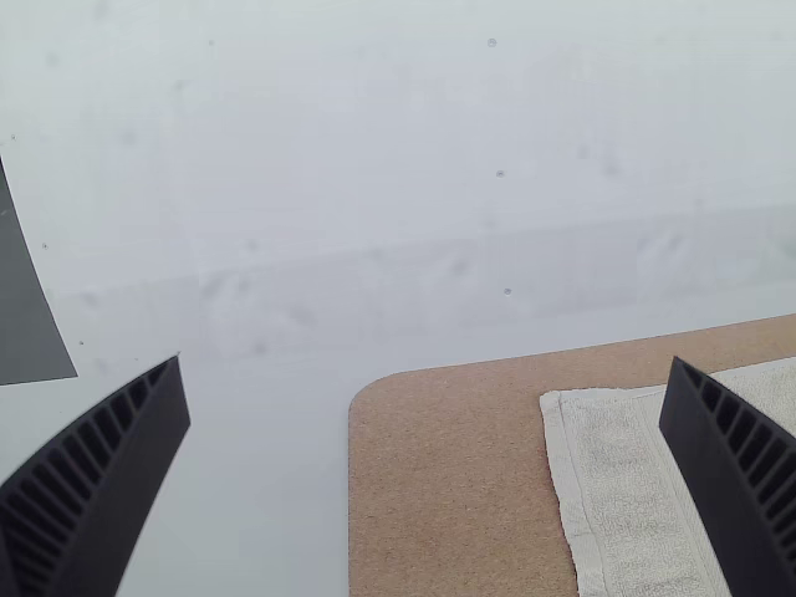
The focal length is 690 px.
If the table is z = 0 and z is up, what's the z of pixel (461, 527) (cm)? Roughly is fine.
0
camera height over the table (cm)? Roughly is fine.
29
